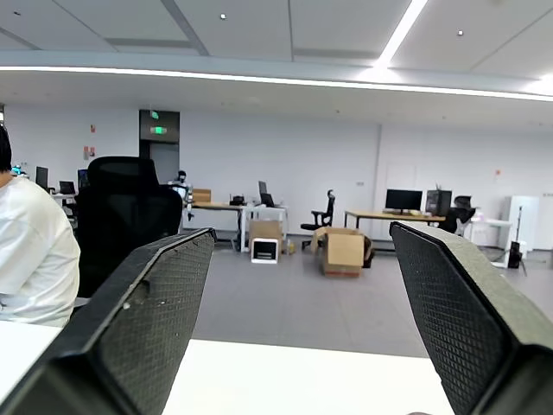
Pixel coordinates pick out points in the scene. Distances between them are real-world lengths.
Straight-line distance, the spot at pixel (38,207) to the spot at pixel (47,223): 5.4 cm.
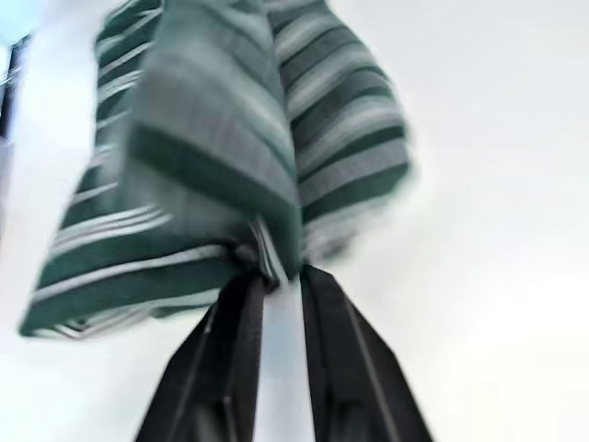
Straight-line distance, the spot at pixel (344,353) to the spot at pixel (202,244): 6.9 cm.
